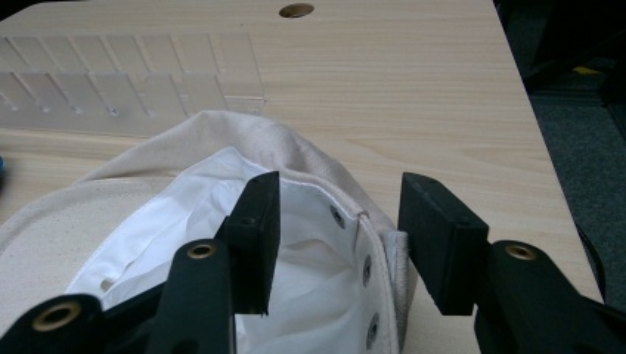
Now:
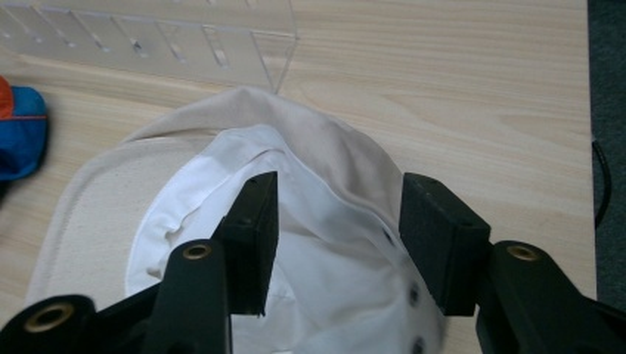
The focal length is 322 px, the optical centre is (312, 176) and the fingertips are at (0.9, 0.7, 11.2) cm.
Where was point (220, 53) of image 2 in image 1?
[185, 97]
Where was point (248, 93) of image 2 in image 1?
[209, 116]
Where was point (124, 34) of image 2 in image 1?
[97, 92]
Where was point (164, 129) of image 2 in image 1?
[121, 168]
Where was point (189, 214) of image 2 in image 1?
[133, 261]
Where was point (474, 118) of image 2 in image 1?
[437, 153]
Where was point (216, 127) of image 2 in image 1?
[175, 166]
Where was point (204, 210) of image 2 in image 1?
[147, 257]
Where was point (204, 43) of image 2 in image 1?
[171, 91]
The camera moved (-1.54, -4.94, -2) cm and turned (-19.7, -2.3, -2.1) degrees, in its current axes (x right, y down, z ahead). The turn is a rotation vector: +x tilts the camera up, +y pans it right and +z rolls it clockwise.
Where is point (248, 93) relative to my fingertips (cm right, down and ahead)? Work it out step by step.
In image 1: (209, 116)
Lens distortion: small
With the camera's turn undone = (209, 116) rotated by (19.7, 2.3, 2.1) degrees = (215, -14)
Parallax in y = -14 - 93 = -107 px
Pixels from centre = -14 - 176 = -190 px
Depth = (focal length * move down - pixels from centre * move ahead) / parallax = (322 * (-4.94) - (-190) * (-2)) / (-107) = (-1590.68 - 380) / (-107) = -1970.68 / (-107) = 18.4 cm
Right of the camera = (x - centre x) * depth / focal length = (248 - 312) * 18.4 / 322 = -3.7 cm
Down from the camera = (y - centre y) * depth / focal length = (93 - 176) * 18.4 / 322 = -4.7 cm
From the fingertips = (right, down, depth) - fingertips = (-3.7, -4.7, 18.4) - (0.9, 0.7, 11.2) = (-4.6, -5.4, 7.2) cm
Between the fingers? no
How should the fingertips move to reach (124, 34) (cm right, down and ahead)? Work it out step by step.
In image 1: (97, 92)
Lens distortion: small
With the camera's turn undone = (97, 92) rotated by (19.7, 2.3, 2.1) degrees = (86, -49)
Parallax in y = -49 - 34 = -83 px
Pixels from centre = -49 - 176 = -225 px
Depth = (focal length * move down - pixels from centre * move ahead) / parallax = (322 * (-4.94) - (-225) * (-2)) / (-83) = (-1590.68 - 450) / (-83) = -2040.68 / (-83) = 24.6 cm
Right of the camera ≈ -14.5 cm
Down from the camera ≈ -11.0 cm
From the fingertips = (right, down, depth) - fingertips = (-14.5, -11.0, 24.6) - (0.9, 0.7, 11.2) = (-15.4, -11.7, 13.4) cm
Between the fingers? no
